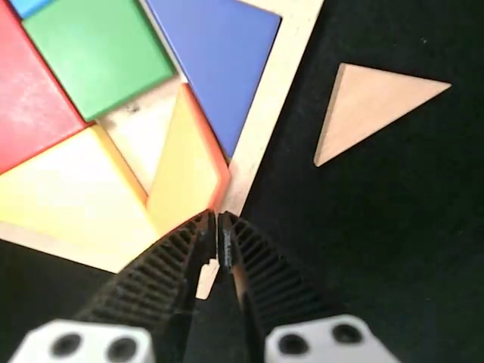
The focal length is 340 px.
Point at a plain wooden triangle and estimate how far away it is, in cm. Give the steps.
Location: (363, 106)
Opposite edges: (346, 63), (383, 126)
Apparent size = √((383 - 346)² + (126 - 63)²) = 73 px
Real size ≈ 2.5 cm
Depth = focal length × real size / apparent size = 340 × 2.5 / 73 = 11.6 cm
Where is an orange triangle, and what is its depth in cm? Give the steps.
Location: (185, 170)
Opposite edges: (160, 156), (228, 175)
Apparent size = √((228 - 160)² + (175 - 156)²) = 71 px
Real size ≈ 2.7 cm
Depth = focal length × real size / apparent size = 340 × 2.7 / 71 = 12.9 cm
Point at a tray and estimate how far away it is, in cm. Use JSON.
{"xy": [261, 144], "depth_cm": 12.4}
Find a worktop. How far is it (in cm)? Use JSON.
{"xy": [378, 250], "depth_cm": 13.9}
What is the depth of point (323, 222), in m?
0.136
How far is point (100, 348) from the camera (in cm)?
7.1
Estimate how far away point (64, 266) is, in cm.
14.8
